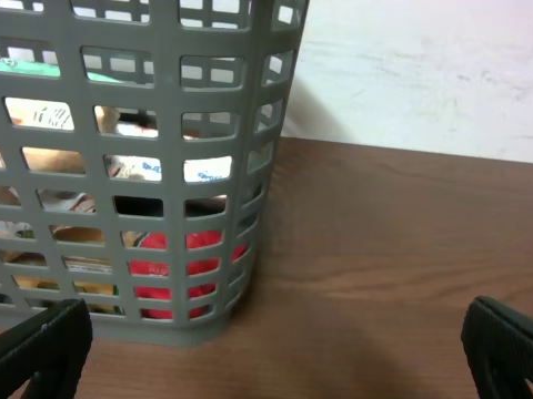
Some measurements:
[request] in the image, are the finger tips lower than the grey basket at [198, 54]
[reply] yes
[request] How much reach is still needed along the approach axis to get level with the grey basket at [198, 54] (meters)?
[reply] roughly 0.070 m
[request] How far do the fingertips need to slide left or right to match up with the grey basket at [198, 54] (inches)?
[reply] 1.1 in left
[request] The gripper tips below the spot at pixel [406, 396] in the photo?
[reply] no
